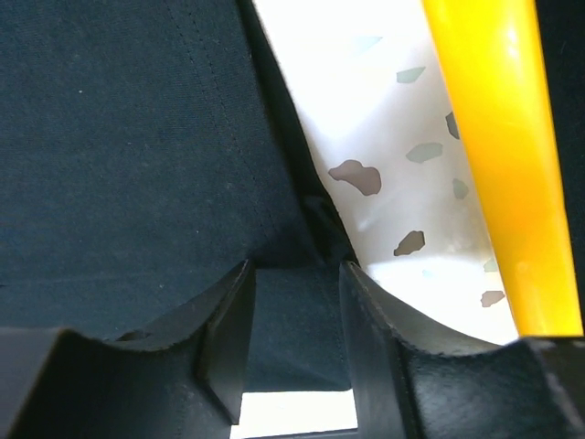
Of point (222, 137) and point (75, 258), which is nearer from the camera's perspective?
point (222, 137)

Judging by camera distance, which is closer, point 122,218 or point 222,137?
point 222,137

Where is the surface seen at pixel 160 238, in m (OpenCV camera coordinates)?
(-0.064, 0.006, 0.163)

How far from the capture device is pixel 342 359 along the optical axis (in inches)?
7.36

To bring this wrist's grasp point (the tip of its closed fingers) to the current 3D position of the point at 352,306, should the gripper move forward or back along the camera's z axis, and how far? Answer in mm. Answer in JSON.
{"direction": "back", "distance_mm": 38}

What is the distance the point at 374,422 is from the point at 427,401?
31 millimetres

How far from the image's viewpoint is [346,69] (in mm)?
111

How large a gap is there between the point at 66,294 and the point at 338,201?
0.551 ft

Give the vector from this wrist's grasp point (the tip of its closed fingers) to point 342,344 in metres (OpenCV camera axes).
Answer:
(0.023, 0.042, 0.032)

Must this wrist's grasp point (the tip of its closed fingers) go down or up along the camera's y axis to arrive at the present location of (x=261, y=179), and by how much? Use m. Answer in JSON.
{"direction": "up", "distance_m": 0.035}

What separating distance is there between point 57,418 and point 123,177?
5.18 inches

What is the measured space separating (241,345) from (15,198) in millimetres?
140

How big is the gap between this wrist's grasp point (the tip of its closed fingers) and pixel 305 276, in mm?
13

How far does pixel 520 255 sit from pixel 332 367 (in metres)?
0.148

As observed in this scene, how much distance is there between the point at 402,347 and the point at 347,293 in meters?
0.060

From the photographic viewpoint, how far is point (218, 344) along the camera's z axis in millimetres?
82

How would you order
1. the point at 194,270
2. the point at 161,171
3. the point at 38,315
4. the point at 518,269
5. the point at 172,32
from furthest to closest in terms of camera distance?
1. the point at 38,315
2. the point at 194,270
3. the point at 161,171
4. the point at 172,32
5. the point at 518,269

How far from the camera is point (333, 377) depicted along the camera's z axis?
0.196 metres

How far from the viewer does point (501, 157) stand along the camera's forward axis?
5.5 cm

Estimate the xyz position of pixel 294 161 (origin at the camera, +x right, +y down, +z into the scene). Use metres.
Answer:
(-0.002, -0.023, 0.131)

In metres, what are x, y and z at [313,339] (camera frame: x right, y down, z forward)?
(0.007, 0.059, 0.184)

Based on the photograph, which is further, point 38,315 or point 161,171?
point 38,315

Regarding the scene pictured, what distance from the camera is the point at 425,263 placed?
148 mm

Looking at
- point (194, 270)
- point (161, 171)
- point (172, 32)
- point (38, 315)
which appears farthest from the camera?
point (38, 315)

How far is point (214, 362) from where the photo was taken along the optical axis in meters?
0.077

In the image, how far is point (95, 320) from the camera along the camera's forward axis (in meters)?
0.210

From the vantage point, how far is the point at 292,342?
188mm
